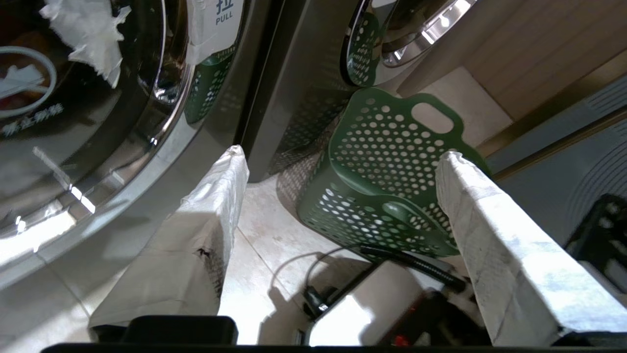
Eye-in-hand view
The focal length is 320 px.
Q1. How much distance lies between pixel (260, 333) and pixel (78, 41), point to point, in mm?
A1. Best guess: 630mm.

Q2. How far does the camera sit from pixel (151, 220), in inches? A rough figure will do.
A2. 22in.

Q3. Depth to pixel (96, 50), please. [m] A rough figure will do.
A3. The camera is 0.25m from pixel (96, 50).

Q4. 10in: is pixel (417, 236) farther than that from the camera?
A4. Yes

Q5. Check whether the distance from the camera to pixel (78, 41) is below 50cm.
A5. Yes

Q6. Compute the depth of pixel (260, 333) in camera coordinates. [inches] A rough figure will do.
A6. Depth: 27in.

